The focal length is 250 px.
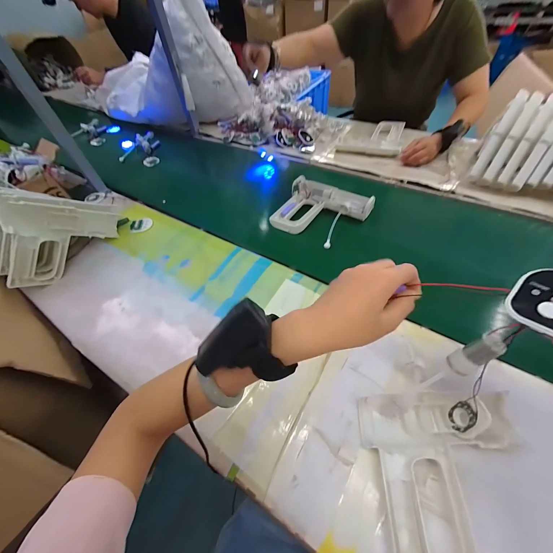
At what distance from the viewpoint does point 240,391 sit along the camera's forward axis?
259 millimetres

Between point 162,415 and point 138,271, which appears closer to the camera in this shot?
point 162,415

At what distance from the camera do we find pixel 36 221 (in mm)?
471

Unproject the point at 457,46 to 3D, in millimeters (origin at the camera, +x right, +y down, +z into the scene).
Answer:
(559, -710, 760)

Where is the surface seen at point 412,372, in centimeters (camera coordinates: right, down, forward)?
(19.7, 13.9, 35.7)

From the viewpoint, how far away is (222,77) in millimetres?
909

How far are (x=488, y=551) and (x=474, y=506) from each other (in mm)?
38

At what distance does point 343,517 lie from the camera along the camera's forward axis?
11.95 inches

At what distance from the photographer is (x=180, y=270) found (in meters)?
0.558

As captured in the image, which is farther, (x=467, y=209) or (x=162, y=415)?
(x=467, y=209)

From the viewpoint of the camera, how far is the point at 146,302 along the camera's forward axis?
0.518 meters

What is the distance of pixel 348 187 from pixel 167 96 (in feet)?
2.656

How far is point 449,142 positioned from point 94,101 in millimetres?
1484

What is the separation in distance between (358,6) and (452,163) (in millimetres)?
555

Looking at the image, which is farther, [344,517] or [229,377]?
[344,517]

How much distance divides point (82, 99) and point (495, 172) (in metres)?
1.757

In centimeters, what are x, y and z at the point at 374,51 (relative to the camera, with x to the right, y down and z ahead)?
(32.7, -74.9, 82.3)

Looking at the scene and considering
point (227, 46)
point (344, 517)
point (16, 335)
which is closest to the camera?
point (344, 517)

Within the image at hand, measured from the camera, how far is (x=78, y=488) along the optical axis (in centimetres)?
19.7

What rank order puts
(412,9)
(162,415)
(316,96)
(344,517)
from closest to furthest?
(162,415), (344,517), (412,9), (316,96)

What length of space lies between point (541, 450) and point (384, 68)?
1.076m

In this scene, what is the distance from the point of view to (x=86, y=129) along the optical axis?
1013mm

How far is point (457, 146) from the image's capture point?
0.794 metres
